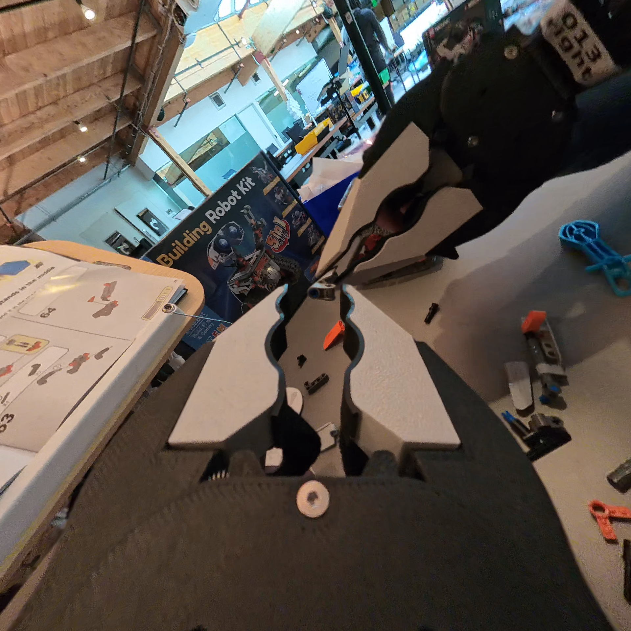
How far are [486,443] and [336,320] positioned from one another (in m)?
0.33

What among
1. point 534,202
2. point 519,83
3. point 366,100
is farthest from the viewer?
point 366,100

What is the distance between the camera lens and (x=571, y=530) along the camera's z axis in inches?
5.49

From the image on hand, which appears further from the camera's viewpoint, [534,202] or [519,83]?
[534,202]

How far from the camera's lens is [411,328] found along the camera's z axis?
296mm

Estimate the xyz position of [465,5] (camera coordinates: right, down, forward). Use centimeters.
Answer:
(64.9, -134.3, 114.7)

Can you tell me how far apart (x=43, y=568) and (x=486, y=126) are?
30.46 inches

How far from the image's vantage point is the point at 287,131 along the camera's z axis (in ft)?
11.39

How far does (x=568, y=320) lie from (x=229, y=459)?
0.864 feet

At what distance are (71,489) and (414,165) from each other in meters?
0.31

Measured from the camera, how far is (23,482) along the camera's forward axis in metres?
0.16

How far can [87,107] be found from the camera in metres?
4.22

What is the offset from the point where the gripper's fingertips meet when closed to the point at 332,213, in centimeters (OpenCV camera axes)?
(3.5, -20.4, 41.5)

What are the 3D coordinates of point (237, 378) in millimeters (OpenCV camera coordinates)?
(-23, 19, 79)

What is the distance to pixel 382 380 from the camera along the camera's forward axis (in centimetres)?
7.9

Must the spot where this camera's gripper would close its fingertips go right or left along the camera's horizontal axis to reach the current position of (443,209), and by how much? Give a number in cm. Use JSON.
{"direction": "right", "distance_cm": 7.5}

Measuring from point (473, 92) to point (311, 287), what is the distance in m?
0.13

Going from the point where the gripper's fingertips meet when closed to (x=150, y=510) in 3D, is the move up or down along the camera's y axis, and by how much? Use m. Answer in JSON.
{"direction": "down", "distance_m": 0.053}

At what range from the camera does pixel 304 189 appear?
0.55 meters

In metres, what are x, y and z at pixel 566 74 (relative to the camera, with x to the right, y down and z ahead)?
(0.125, -0.120, 0.132)

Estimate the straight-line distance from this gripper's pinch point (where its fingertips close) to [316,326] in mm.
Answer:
262

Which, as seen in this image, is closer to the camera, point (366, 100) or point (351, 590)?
point (351, 590)

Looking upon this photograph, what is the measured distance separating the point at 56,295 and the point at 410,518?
35.5cm

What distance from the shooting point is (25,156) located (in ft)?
13.93

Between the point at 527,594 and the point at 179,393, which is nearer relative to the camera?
the point at 527,594

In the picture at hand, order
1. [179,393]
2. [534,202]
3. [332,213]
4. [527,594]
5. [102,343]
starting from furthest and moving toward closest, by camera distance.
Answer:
[332,213] > [534,202] > [102,343] > [179,393] > [527,594]

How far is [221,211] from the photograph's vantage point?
0.40 m
